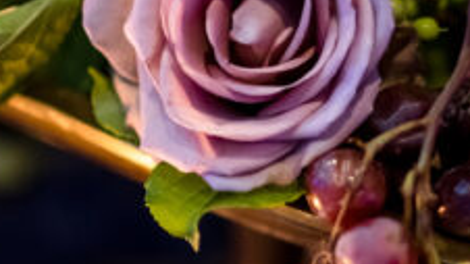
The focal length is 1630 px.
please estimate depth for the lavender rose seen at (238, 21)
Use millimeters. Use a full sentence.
The lavender rose seen at (238, 21) appears at a camera distance of 356 mm.
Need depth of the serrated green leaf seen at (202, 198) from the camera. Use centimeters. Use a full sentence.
Seen from the camera, the serrated green leaf seen at (202, 198) lies at a depth of 35.0 cm.
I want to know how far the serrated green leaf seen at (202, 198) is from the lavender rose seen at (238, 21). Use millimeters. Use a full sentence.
As the crow flies, the serrated green leaf seen at (202, 198) to the lavender rose seen at (238, 21) is 39 mm.
